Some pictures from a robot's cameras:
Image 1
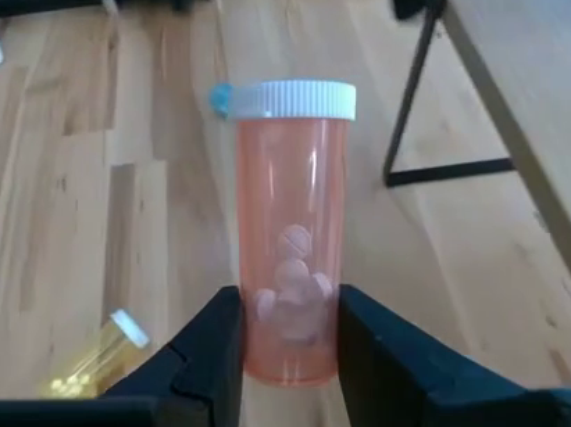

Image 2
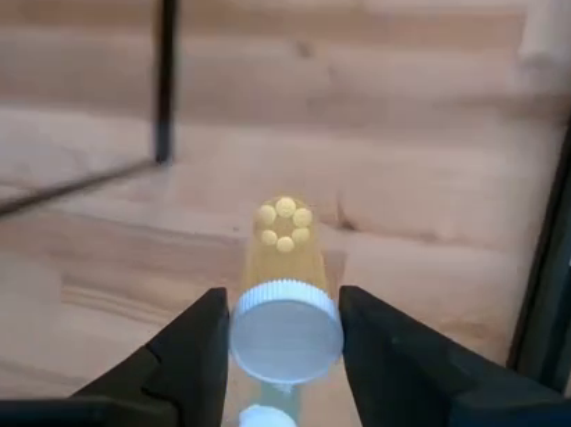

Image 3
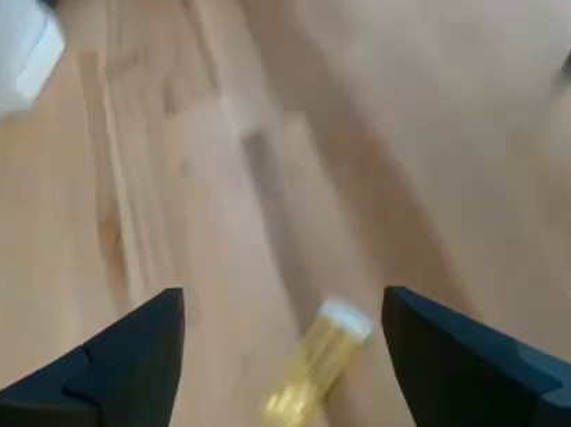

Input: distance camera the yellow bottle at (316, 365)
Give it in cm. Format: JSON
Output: {"estimate_cm": 22.4}
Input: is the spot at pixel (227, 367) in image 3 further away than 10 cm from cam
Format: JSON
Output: {"estimate": true}
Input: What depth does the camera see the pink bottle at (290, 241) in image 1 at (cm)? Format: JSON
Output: {"estimate_cm": 9.6}
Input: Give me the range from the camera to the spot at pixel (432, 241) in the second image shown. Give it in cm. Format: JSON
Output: {"estimate_cm": 23.4}
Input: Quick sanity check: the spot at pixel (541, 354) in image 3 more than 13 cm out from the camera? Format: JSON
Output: {"estimate": false}
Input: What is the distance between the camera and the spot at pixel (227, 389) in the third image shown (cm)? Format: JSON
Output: {"estimate_cm": 22.8}
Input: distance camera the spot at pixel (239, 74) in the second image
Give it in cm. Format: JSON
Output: {"estimate_cm": 23.0}
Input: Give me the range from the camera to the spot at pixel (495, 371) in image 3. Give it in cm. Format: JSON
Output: {"estimate_cm": 6.8}
